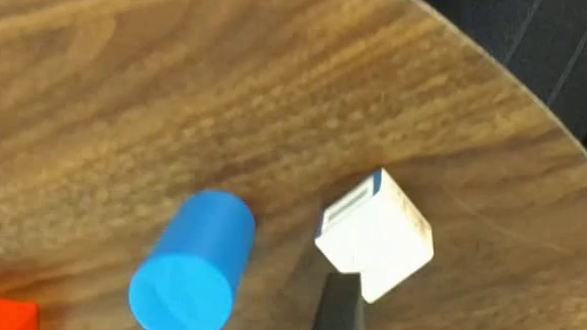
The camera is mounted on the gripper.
Work out how far the spot at pixel (x=403, y=193) is from the camera's viewpoint. Give it in m. Answer: 0.27 m.
Work out how far the spot at pixel (x=389, y=168) is from the camera's viewpoint. Give it in m. Answer: 0.27 m.
Work out how far the spot at pixel (x=235, y=195) is from the camera's viewpoint. Give it in m. Answer: 0.28 m.
Work out how far the spot at pixel (x=130, y=197) is from the camera's viewpoint. Give it in m. Answer: 0.28 m.
Work out how far the spot at pixel (x=393, y=252) is from the camera's viewpoint. Give it in m. Answer: 0.25 m.
Work out how far the spot at pixel (x=438, y=51) is from the camera's viewpoint. Give it in m. Answer: 0.26 m.
From this vantage point, how far off is the spot at pixel (x=503, y=100), in m? Answer: 0.26 m.
How far are the spot at pixel (x=403, y=193) and the spot at pixel (x=235, y=195) from each other, in m? Answer: 0.06 m.
